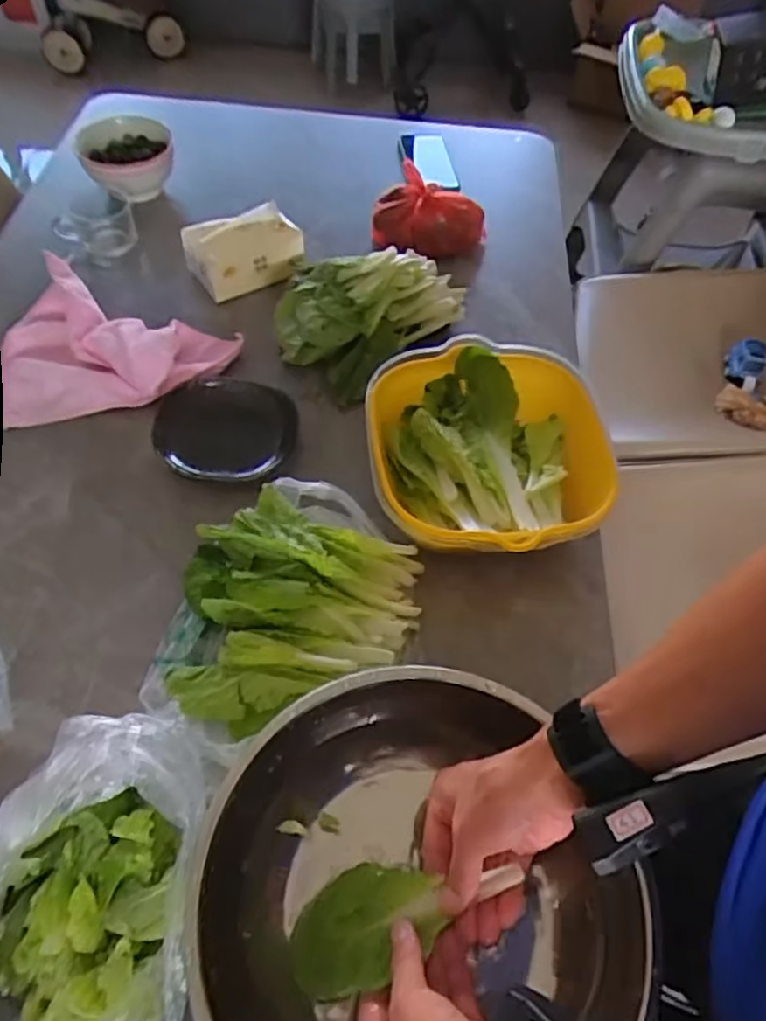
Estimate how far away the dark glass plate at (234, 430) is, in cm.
72.5
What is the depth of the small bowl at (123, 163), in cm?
93.4
